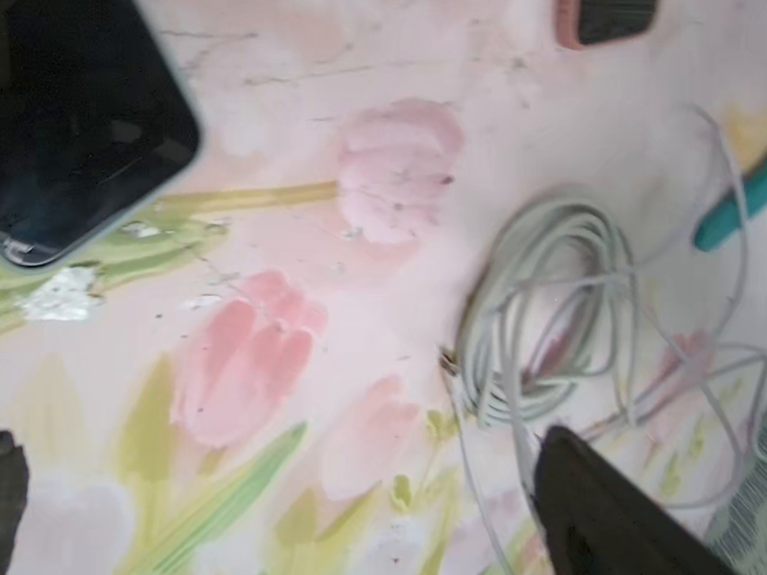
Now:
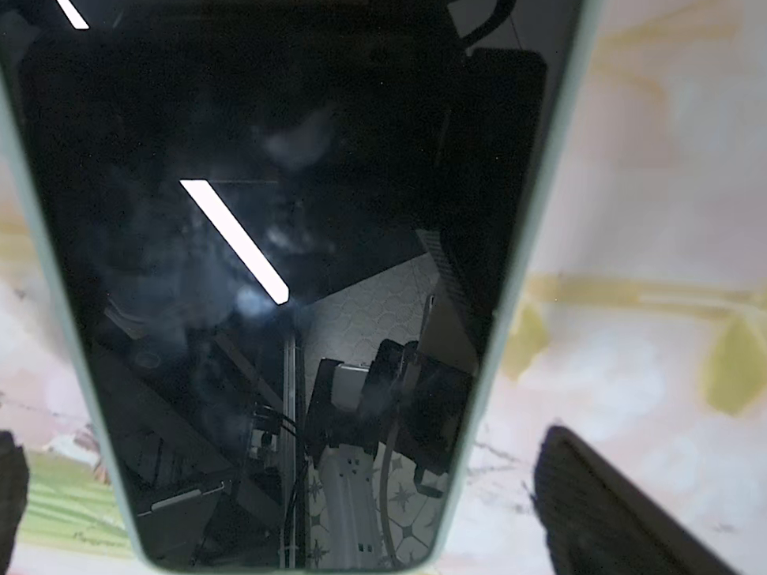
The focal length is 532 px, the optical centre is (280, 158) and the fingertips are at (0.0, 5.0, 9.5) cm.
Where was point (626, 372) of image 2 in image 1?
out of view
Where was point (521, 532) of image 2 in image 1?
[270, 104]
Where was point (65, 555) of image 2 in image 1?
out of view
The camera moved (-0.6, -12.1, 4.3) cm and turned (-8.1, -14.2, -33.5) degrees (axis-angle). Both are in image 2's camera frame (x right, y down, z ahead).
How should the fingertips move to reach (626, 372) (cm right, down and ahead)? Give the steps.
In image 1: out of view, so can't triangulate
Depth ≈ 10.9 cm
Right of the camera ≈ 7.1 cm
Down from the camera ≈ 4.1 cm
Offset = (right, down, depth) - fingertips = (7.1, 4.1, 10.9) - (0.0, 5.0, 9.5) = (7.1, -0.9, 1.4) cm
Between the fingers? no
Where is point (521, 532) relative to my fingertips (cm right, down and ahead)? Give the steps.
In image 1: (270, 104)
Lens distortion: small
With the camera's turn undone = (270, 104) rotated by (8.1, 14.2, 33.5) degrees = (454, 70)
Parallax in y = 70 - 532 = -462 px
Pixels from centre = 70 - 158 = -88 px
Depth = (focal length × move down - pixels from centre × move ahead) / parallax = (532 × (-12.1) - (-88) × 4.3) / (-462) = (-6437.2 - (-378.4)) / (-462) = -6058.8 / (-462) = 13.1 cm
Right of the camera ≈ 6.0 cm
Down from the camera ≈ 8.7 cm
Offset = (right, down, depth) - fingertips = (6.0, 8.7, 13.1) - (0.0, 5.0, 9.5) = (6.0, 3.7, 3.6) cm
Between the fingers? no
